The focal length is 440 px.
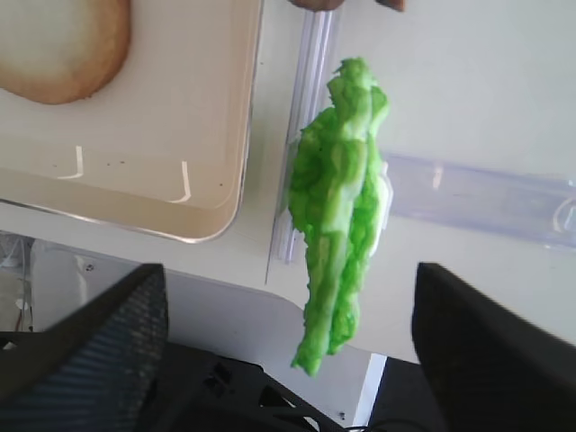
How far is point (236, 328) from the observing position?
0.56m

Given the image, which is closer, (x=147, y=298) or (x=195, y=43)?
(x=147, y=298)

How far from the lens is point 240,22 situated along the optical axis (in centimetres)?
22.3

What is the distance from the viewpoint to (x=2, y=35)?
23.0 centimetres

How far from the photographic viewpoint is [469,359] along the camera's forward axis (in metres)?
0.09

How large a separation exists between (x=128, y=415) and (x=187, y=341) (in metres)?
0.51

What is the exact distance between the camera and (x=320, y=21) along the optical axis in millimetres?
218

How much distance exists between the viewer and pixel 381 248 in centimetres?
25.3

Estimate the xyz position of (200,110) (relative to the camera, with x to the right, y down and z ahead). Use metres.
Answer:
(-0.050, -0.051, 0.242)

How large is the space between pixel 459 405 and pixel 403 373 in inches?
20.32

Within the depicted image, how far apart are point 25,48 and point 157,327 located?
192mm

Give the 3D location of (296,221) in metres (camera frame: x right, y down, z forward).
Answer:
(0.003, 0.011, 0.244)

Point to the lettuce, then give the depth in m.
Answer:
[337,207], 0.120 m

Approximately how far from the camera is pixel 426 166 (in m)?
0.23

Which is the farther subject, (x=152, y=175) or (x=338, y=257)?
(x=152, y=175)

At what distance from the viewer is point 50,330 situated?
0.275ft

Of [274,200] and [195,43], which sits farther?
[274,200]

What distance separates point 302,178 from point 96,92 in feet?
0.40
